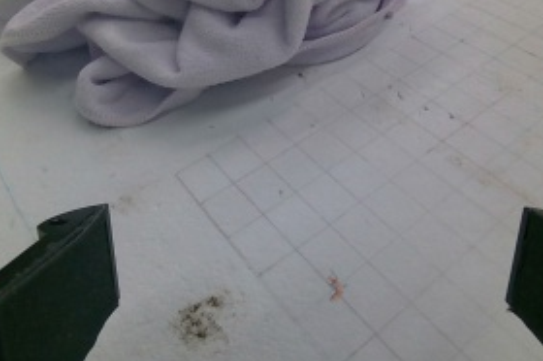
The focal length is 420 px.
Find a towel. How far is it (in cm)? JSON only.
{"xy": [189, 33], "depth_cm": 21.0}
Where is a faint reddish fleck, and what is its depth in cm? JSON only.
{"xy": [336, 286], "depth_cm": 17.2}
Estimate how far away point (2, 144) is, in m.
0.232
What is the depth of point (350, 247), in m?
0.183
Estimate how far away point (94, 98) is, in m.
0.228
